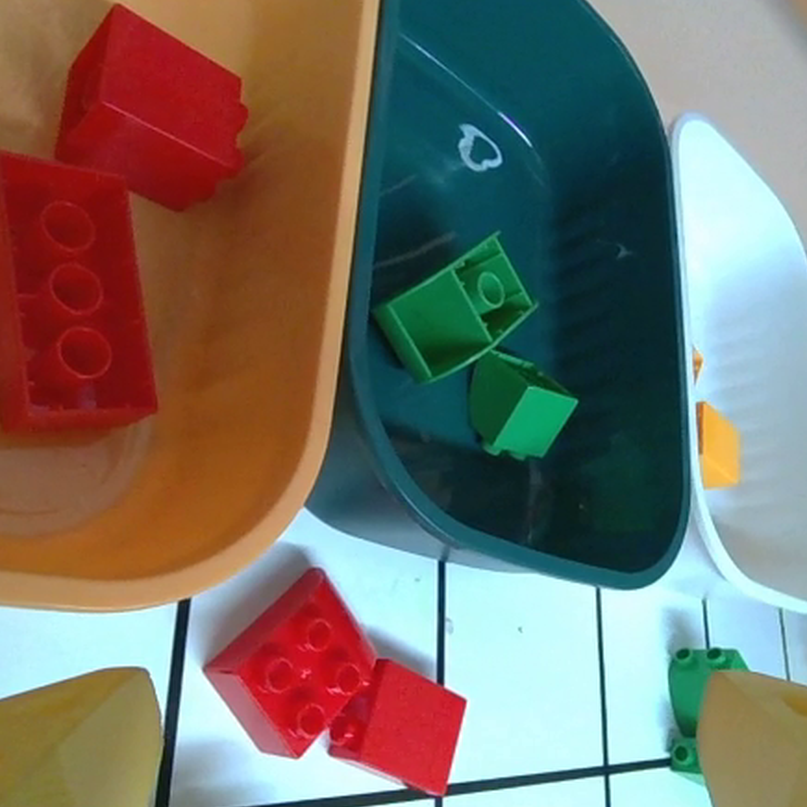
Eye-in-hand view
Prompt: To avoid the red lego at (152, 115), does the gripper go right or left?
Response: right

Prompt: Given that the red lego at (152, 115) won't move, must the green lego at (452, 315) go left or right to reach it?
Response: left

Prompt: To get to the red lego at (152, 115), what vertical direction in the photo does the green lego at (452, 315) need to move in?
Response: up

